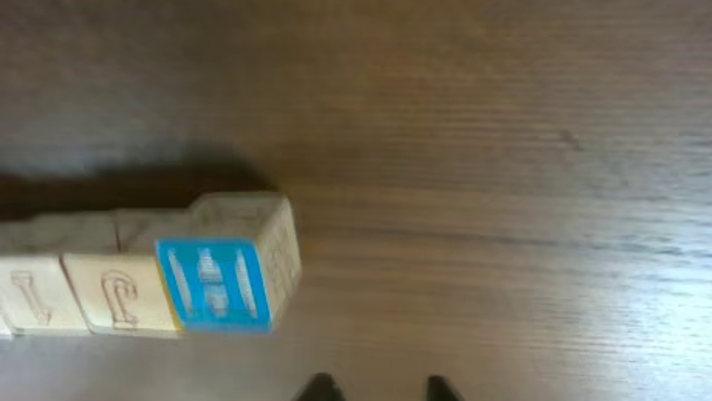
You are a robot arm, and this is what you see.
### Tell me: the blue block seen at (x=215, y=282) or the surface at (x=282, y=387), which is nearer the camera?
The blue block seen at (x=215, y=282).

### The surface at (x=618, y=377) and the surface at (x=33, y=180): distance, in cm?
23 centimeters.

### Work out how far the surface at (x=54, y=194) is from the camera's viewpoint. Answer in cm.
19 centimeters.

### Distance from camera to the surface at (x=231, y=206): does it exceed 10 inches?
No.

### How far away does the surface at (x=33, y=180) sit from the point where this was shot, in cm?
19 centimeters.

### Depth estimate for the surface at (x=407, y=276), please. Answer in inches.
7 inches.

